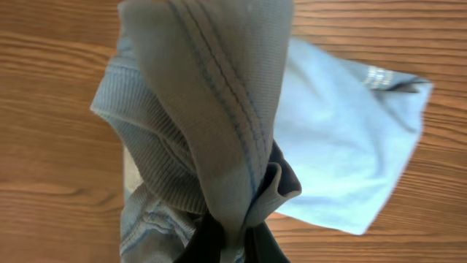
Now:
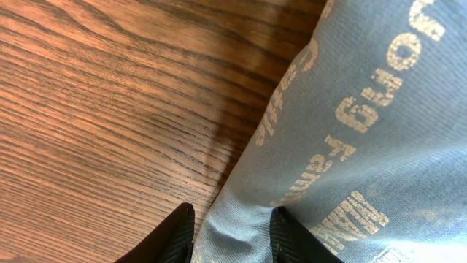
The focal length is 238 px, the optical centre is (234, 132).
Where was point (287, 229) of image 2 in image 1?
on the gripper
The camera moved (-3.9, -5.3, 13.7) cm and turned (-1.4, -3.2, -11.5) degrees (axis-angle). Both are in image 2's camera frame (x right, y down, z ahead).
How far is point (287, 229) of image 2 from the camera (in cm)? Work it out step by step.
Match in image 1: it moves with the camera, so can't triangulate
Depth ≈ 7.2 cm
